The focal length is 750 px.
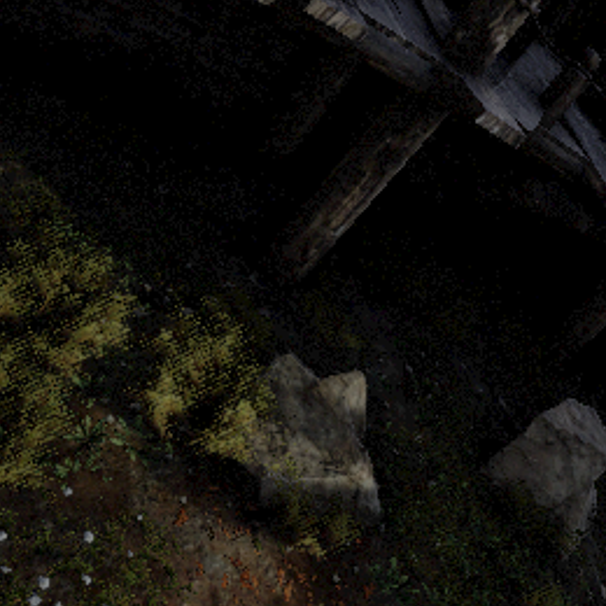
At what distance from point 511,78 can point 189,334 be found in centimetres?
363

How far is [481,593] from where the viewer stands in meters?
5.86

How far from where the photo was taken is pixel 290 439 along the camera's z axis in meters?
5.55

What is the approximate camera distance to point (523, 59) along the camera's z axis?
737 centimetres

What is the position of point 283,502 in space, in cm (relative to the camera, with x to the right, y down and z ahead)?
(-9, 120, 526)

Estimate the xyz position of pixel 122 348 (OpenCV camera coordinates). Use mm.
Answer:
(-1217, 239, 5519)

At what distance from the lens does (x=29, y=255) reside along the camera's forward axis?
5339 mm

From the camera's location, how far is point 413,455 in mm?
6412

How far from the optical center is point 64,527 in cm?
445

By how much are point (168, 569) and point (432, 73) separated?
375 centimetres

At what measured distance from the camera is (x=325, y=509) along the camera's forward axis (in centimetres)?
546

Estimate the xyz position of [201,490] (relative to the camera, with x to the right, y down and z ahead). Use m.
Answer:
(-0.59, 1.08, 5.09)

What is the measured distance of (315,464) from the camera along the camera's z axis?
548 cm

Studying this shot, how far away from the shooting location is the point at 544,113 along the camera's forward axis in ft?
21.4

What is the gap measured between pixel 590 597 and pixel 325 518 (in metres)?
3.14

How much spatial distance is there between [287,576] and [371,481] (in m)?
0.91

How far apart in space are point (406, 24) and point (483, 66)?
73cm
